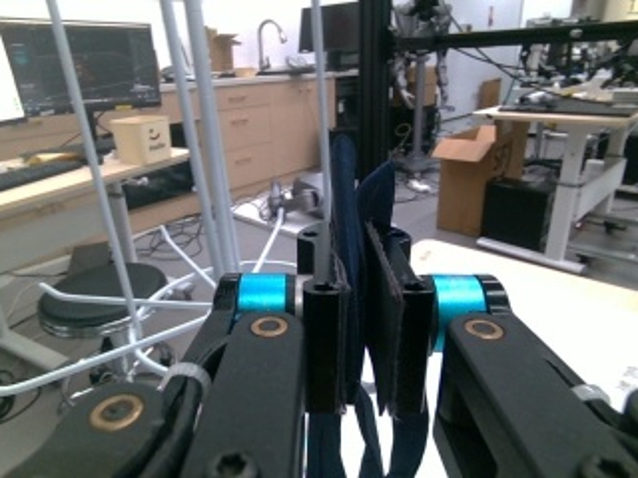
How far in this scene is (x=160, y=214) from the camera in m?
2.707

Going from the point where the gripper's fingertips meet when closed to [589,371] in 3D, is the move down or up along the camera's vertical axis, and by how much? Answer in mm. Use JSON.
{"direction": "down", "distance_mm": 132}

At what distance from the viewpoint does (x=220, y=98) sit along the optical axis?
2800 mm

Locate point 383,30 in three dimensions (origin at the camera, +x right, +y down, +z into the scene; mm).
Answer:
(200, -646, 1343)

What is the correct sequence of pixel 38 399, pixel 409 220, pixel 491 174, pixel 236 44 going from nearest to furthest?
1. pixel 38 399
2. pixel 491 174
3. pixel 409 220
4. pixel 236 44

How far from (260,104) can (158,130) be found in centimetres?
167.0

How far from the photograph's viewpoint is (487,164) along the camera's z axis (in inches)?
87.19

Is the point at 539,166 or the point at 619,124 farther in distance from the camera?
the point at 539,166

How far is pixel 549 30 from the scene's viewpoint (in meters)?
1.075

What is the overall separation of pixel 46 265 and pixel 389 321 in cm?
252.2

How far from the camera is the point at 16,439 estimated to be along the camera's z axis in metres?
1.221

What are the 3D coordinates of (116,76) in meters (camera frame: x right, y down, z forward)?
(-0.800, -0.642, 1.680)

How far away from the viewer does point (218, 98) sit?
9.157ft

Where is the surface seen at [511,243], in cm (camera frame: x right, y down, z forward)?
(96.9, 2.5, 220.6)

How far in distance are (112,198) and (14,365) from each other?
0.730 meters

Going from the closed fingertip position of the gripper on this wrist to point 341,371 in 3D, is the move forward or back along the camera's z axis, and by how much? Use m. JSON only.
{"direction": "back", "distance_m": 0.027}

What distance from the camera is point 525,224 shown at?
2.128 meters

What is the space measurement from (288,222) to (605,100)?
1.688 m

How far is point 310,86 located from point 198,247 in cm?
166.1

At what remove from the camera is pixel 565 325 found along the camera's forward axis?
537 mm

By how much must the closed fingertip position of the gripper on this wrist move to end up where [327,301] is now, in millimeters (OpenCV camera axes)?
(-5, 4, -32)

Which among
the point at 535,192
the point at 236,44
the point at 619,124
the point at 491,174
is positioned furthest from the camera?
the point at 236,44

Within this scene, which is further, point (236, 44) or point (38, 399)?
point (236, 44)

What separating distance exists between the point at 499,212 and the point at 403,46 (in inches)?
46.41

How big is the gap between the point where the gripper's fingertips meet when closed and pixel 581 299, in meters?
0.595

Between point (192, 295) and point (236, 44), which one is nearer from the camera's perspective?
point (192, 295)

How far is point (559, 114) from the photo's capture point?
5.960 ft
